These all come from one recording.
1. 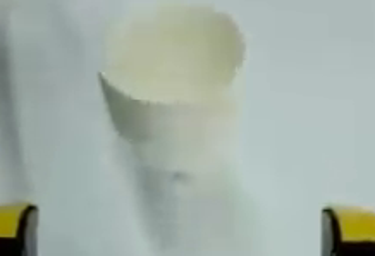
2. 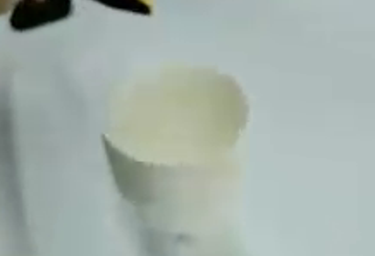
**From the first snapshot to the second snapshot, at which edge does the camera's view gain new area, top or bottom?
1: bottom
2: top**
2: top

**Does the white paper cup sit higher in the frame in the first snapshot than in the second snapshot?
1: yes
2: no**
1: yes

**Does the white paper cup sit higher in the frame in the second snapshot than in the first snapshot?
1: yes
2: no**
2: no

